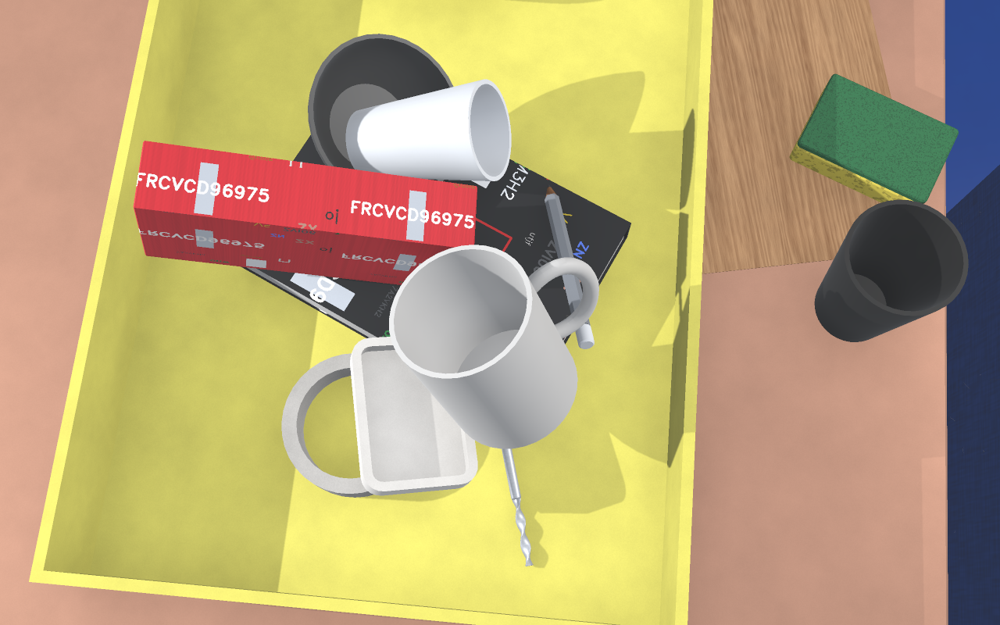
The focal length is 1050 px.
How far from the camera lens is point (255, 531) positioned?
2.348 feet

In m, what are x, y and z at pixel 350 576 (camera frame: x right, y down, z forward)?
(-0.101, 0.178, 0.706)

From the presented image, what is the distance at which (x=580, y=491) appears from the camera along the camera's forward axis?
71.9 centimetres

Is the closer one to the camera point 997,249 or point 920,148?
point 920,148

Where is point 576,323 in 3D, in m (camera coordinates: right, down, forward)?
(0.048, 0.007, 0.654)

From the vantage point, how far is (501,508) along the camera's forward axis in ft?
2.352

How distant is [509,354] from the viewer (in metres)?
0.570

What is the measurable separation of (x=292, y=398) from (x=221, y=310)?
9.5 cm

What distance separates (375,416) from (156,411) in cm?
17.1

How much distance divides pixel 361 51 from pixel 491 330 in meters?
0.213

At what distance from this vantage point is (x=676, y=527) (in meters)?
0.654

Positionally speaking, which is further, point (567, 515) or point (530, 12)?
point (530, 12)

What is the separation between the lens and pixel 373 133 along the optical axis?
692 millimetres

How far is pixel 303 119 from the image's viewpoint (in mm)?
799

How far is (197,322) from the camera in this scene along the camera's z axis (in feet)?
2.483

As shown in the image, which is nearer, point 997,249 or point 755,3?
point 755,3

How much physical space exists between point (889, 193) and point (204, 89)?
1.701 ft

